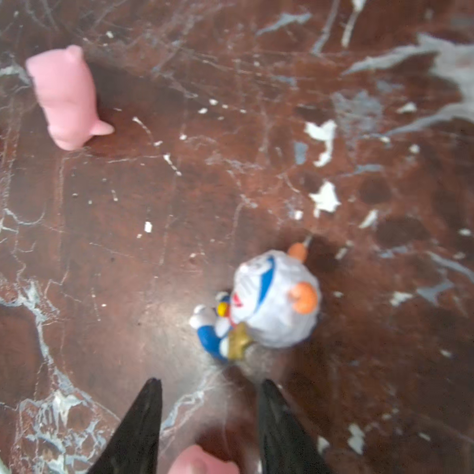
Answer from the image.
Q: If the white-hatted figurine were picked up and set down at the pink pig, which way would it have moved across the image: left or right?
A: Left.
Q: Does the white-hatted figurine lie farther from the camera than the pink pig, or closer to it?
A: Closer.
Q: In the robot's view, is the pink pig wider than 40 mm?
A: No.
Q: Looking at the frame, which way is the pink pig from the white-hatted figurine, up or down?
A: Up.
